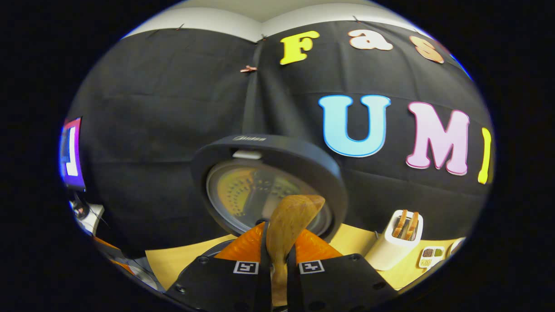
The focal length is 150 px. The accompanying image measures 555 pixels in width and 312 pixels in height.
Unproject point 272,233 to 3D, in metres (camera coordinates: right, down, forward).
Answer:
(-0.003, 0.062, 0.090)

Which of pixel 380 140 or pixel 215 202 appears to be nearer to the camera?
pixel 215 202

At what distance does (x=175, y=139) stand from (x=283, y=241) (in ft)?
3.052

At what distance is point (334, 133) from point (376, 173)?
306mm

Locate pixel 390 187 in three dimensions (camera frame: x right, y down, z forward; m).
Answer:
(0.553, 0.170, 0.542)

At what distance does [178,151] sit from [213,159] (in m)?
0.803

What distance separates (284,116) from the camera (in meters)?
0.775

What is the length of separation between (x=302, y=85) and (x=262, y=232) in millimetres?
791

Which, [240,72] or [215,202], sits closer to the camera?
[215,202]

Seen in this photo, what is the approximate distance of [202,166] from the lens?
0.618 feet

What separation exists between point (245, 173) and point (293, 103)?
0.671 meters

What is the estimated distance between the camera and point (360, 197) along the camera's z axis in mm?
628

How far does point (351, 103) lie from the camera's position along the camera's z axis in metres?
0.591

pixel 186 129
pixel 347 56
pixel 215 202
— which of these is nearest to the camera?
pixel 215 202

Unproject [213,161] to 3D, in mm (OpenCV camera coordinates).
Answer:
(-82, 7, 174)

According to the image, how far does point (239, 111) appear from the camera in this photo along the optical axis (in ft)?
3.005

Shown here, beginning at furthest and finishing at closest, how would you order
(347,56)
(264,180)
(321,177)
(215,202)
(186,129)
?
1. (186,129)
2. (347,56)
3. (215,202)
4. (264,180)
5. (321,177)

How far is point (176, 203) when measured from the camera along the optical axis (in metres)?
0.768

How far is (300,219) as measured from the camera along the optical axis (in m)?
0.090

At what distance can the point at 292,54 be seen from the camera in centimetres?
68.1

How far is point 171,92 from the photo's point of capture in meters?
0.649

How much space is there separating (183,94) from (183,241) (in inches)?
48.31

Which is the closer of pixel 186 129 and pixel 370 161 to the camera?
pixel 370 161
